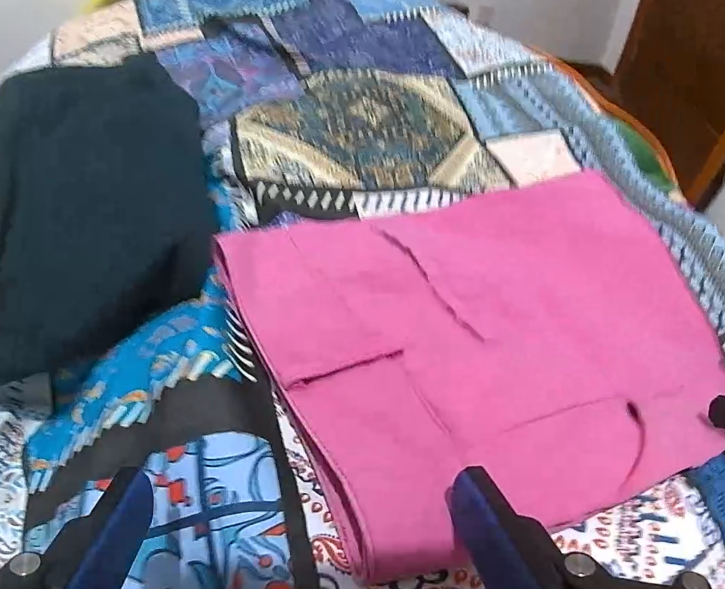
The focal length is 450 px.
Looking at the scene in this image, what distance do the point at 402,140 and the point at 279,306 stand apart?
23.4 centimetres

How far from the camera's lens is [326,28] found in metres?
0.540

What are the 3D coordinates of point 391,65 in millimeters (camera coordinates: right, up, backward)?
(45, 297, -526)

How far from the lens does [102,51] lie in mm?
471

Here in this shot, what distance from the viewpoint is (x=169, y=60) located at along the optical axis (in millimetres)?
493

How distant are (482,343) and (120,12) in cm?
68.6

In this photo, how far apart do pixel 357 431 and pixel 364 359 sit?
0.034 m

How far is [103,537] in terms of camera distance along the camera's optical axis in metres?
0.067

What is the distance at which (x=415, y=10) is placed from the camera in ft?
1.800

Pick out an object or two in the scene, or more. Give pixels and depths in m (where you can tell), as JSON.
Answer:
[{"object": "pink pants", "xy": [482, 338], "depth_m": 0.202}, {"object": "wooden door", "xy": [722, 33]}, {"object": "dark teal garment", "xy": [83, 229], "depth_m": 0.270}]

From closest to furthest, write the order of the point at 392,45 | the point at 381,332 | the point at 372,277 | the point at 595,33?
the point at 381,332
the point at 372,277
the point at 392,45
the point at 595,33

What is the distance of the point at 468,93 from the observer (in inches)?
18.03

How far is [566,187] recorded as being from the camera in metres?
0.359

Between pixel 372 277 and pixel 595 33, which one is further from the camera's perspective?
pixel 595 33

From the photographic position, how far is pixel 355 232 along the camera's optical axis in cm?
26.6

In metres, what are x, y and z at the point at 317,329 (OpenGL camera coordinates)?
(-0.019, -0.014, -0.183)

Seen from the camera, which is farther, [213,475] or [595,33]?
[595,33]

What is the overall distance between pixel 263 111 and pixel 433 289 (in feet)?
0.775
